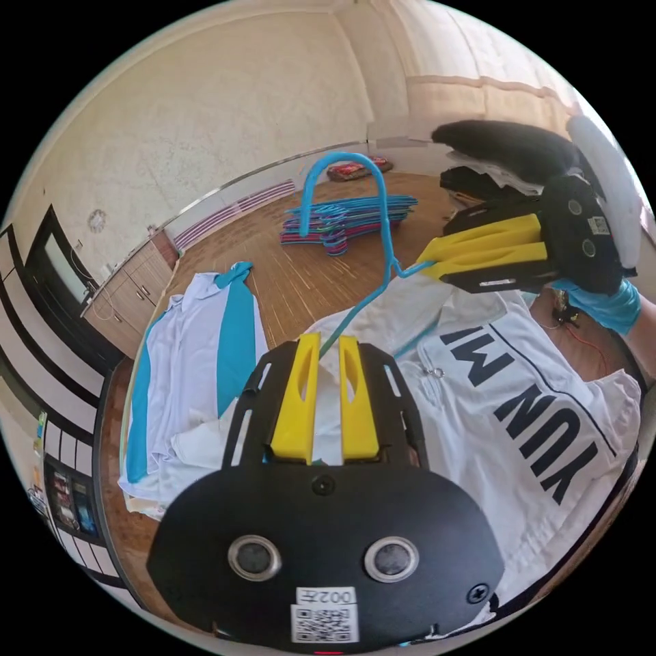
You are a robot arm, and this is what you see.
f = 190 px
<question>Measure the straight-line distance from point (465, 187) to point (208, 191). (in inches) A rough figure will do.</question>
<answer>The Euclidean distance from point (465, 187) to point (208, 191) measures 75 in.</answer>
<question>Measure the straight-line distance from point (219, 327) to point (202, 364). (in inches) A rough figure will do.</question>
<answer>The Euclidean distance from point (219, 327) to point (202, 364) measures 4 in.</answer>
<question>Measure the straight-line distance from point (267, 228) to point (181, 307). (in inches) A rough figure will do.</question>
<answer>The Euclidean distance from point (267, 228) to point (181, 307) measures 25 in.</answer>
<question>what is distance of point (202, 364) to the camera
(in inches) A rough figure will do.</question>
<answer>Point (202, 364) is at a depth of 15 in.</answer>
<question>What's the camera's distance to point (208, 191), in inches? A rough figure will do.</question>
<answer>Point (208, 191) has a depth from the camera of 48 in.</answer>
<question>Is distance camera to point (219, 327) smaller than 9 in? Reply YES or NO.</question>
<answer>NO</answer>
